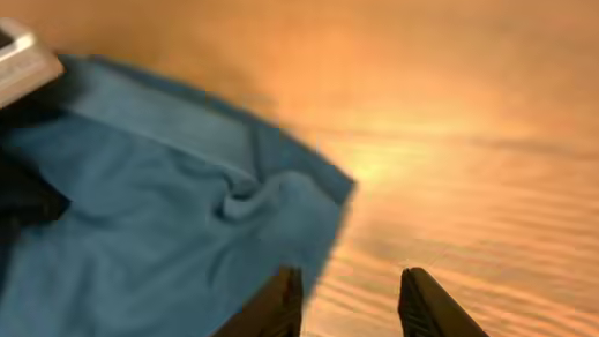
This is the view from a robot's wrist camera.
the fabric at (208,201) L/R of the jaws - left
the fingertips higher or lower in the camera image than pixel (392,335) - higher
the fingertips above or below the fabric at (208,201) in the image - below
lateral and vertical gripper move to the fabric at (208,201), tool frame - left 12 cm / down 10 cm
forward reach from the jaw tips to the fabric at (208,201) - 19 cm
